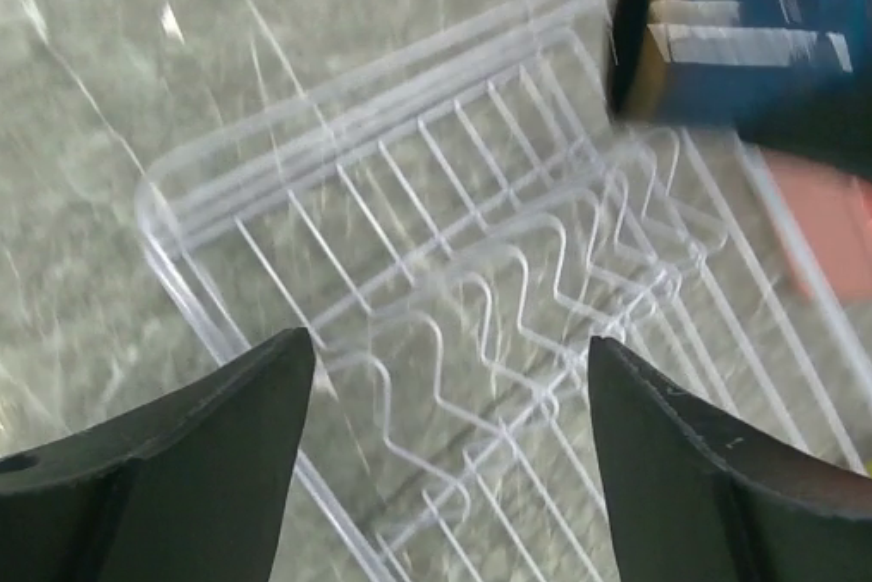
Going by the picture alone, is the dish rack at <446, 212> up or down from the blue mug? One word.
Answer:
down
which way should the gripper go, right or left, to line up with the blue mug?
Answer:
right
Is the dish rack at <446, 212> horizontally offset to the right of the gripper? Write 1 for yes and 0 for no.
Answer:
0
